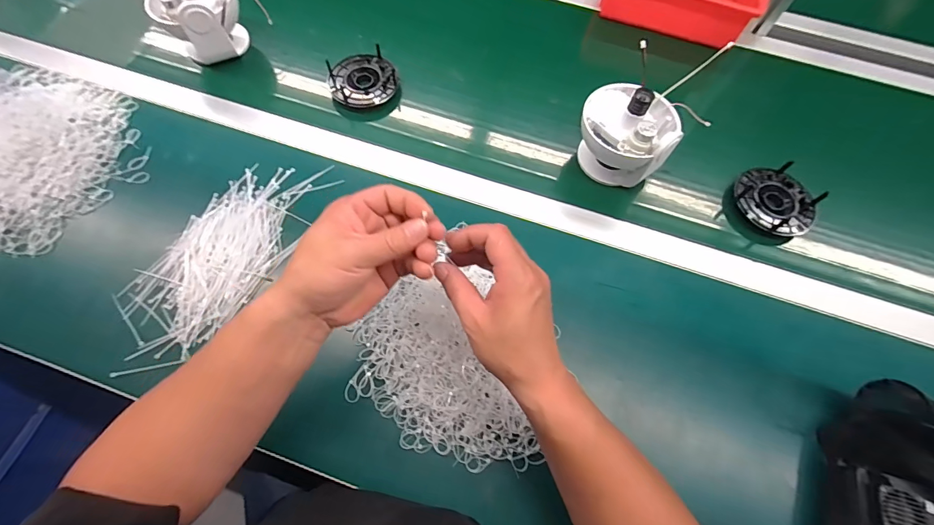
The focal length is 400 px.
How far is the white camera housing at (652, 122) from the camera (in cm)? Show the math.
Endpoints: (583, 171), (733, 42)
True size ≈ 25.7 cm
Size in pixels = √((733 - 583)² + (171 - 42)²) = 198 px
Distance from the camera = focal length × true size / size in pixels = 400 × 25.7 / 198 = 51.9 cm
